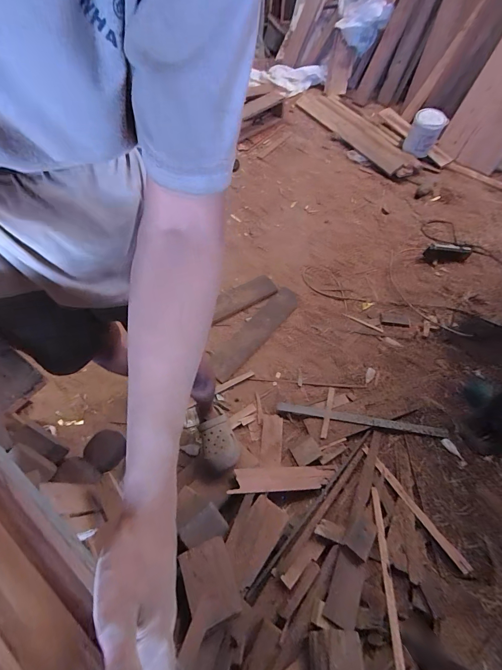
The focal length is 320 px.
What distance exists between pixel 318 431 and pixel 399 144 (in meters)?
2.135

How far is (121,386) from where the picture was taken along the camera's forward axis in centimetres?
128.1

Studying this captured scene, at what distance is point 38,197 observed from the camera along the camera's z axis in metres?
0.362

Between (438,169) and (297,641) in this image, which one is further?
(438,169)

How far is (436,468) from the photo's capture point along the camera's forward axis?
1178mm

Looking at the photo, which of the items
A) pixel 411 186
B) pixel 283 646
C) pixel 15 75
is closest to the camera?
pixel 15 75

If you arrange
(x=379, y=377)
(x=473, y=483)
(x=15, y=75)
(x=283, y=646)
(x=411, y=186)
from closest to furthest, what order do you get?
(x=15, y=75)
(x=283, y=646)
(x=473, y=483)
(x=379, y=377)
(x=411, y=186)

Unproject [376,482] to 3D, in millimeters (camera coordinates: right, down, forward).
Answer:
(439, 517, 1114)

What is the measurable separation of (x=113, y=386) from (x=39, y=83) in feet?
3.954

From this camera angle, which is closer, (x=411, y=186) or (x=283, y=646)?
(x=283, y=646)

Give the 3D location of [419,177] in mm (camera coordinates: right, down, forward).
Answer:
(1086, -1010, 2043)

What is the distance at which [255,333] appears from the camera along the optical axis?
4.808 ft

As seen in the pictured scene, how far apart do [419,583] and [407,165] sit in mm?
2250

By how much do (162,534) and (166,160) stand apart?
0.270 meters

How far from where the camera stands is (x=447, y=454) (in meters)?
1.205

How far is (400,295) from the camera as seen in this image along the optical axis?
63.20 inches

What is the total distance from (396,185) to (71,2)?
2295mm

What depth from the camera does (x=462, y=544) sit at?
1.028 m

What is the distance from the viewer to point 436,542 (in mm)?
994

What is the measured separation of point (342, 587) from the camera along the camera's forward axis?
940 mm

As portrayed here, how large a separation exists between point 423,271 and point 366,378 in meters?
0.731

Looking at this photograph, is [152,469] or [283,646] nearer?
[152,469]

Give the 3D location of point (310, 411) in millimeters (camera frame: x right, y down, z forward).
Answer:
(235, 300, 1250)
